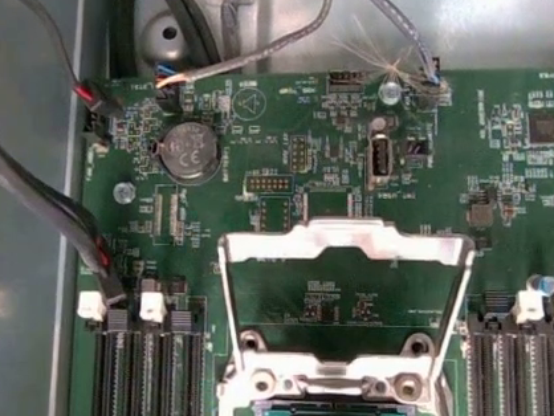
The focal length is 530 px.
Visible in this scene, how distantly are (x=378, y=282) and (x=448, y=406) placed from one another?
0.045m

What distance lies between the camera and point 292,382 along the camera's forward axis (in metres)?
0.164

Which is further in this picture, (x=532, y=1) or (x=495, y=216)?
(x=532, y=1)

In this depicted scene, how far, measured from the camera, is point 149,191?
186 mm

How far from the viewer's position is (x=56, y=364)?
6.68 inches

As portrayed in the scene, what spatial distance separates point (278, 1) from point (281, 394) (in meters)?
0.150

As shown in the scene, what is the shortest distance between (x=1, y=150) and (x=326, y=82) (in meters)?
0.112

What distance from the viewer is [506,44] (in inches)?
7.98

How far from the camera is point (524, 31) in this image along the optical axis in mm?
203

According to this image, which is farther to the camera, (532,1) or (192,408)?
(532,1)

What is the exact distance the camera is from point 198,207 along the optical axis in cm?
18.4

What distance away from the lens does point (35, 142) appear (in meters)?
0.162

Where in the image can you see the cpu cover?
(341, 236)

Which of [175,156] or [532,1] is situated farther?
[532,1]

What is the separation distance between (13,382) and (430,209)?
14.1cm

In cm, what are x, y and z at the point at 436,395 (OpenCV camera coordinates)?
(5.1, 5.9, 16.4)

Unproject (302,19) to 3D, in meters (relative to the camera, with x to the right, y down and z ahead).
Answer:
(0.010, -0.074, 0.211)

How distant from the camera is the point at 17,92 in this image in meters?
0.153
